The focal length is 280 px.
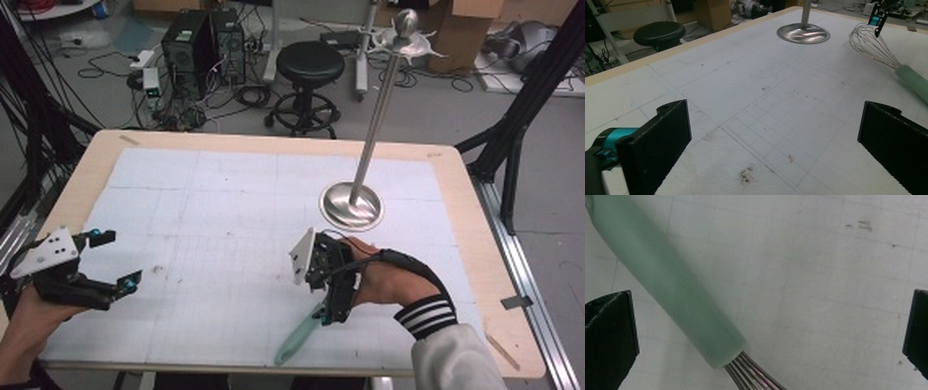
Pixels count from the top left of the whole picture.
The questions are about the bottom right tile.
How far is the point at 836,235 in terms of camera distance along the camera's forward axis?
0.162m

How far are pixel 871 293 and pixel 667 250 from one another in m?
0.116

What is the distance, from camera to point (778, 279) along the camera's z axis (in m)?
0.159

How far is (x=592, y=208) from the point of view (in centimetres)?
13.7

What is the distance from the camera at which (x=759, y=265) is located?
0.158 meters

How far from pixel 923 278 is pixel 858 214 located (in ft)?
0.174

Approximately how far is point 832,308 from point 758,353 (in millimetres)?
49

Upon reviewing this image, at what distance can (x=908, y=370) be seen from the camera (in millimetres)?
168

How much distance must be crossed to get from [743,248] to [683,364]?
72 millimetres

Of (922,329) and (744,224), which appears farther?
(744,224)

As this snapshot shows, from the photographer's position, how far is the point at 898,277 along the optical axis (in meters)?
0.167

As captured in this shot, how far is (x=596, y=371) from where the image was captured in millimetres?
70

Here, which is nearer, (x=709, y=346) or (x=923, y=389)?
(x=709, y=346)

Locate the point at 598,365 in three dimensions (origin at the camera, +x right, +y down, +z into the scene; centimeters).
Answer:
(-4.1, 1.9, 7.1)

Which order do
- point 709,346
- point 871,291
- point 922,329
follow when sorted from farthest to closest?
point 871,291 > point 709,346 > point 922,329

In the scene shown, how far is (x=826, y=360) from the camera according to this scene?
163 millimetres

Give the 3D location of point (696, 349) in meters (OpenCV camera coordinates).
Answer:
(-0.033, 0.031, 0.154)
